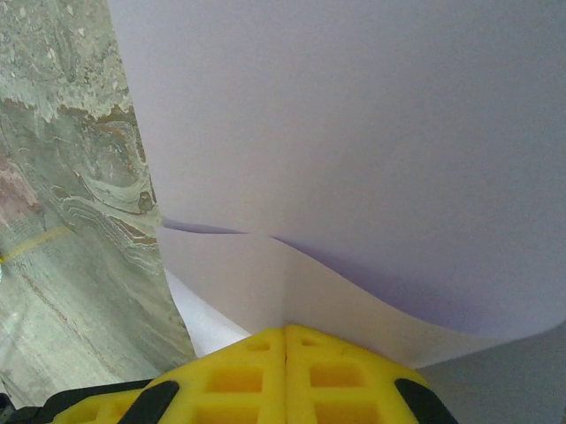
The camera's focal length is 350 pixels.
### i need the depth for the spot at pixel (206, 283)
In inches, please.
4.2 in

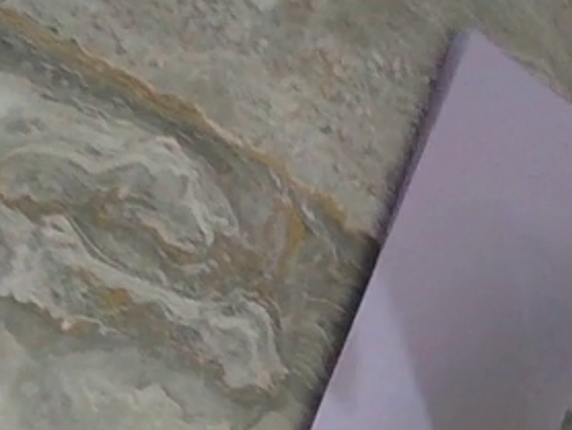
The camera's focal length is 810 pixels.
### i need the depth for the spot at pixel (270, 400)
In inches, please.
8.6 in

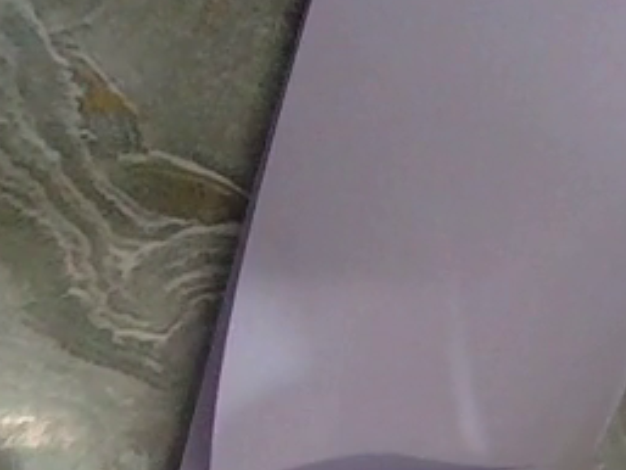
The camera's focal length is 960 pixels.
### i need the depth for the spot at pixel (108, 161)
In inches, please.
3.4 in

